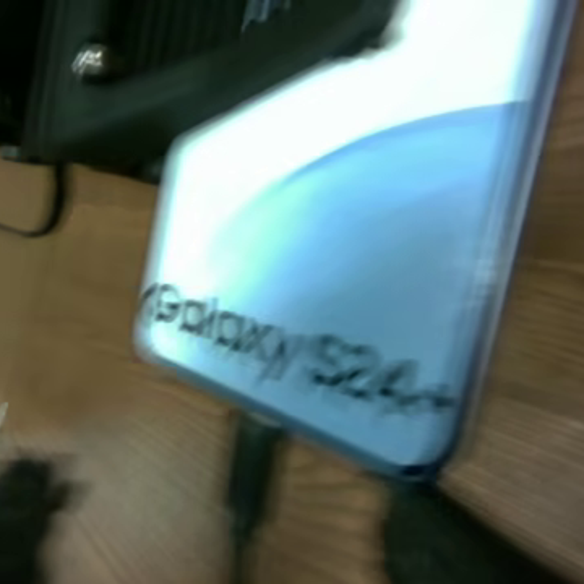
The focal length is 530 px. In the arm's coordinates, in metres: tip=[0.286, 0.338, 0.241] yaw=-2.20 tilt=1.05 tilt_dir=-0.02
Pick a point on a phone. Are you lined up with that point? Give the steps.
Phone: at (359, 244)
Going straight down, the gripper lands at: (578, 488)
Gap right in the image ≈ 0.032 m, after correcting for the viewing angle (in raw pixels, the point is left of the landing spot)
Gap up in the image ≈ 0.036 m
Image right, in the arm's axes = (cos(yaw), sin(yaw)) = (cos(-2.20), sin(-2.20)) = (-0.589, -0.808)
Image up, in the arm's axes = (-sin(yaw), cos(yaw)) = (0.808, -0.589)
Move = gap right · image right + gap up · image up = 0.032 · (-0.589, -0.808) + 0.036 · (0.808, -0.589) = (0.010, -0.047) m
Goal = tip + move = (0.286, 0.338) + (0.010, -0.047) = (0.296, 0.291) m
Distance to move = √(0.010² + (-0.047)²) = 0.048 m
Lined up (within 0.02 m)? 0.048 ≥ 0.02, so no
